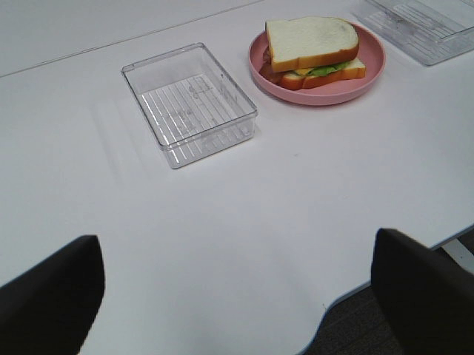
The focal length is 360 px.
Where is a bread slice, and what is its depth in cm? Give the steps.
Location: (312, 41)
Edges: (268, 46), (356, 34)
Span in pixels = sqrt((356 - 268)^2 + (46 - 34)^2) = 89 px
Real span ≈ 13.2 cm
Distance from the camera = focal length * real span / span in pixels = 360 * 13.2 / 89 = 53.4 cm
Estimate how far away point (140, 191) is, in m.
0.451
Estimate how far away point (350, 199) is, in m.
0.426
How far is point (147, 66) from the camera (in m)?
0.556
